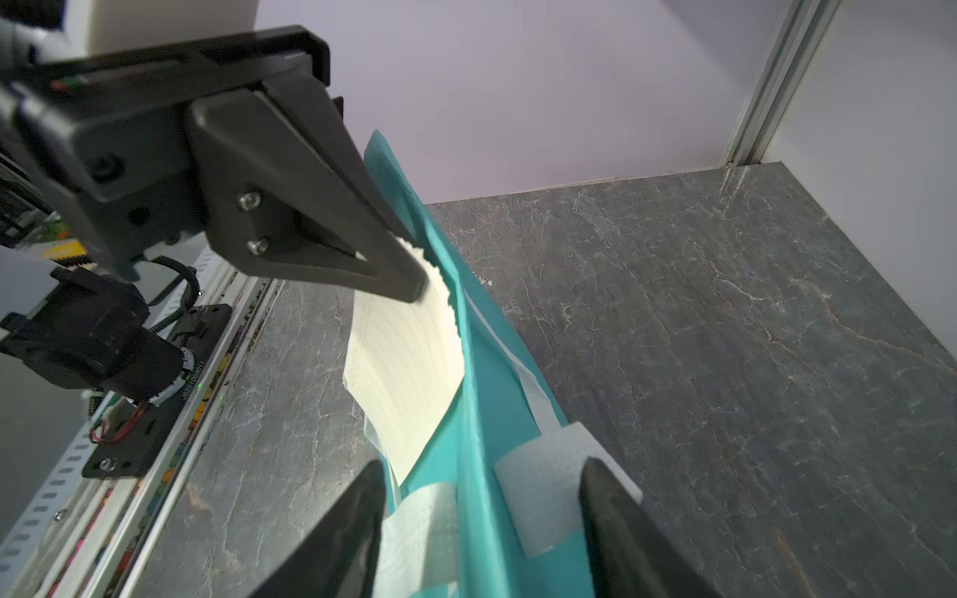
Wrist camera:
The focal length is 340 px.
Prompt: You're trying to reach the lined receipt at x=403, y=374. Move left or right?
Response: Left

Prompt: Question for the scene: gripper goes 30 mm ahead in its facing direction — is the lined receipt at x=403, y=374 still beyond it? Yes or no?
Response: Yes

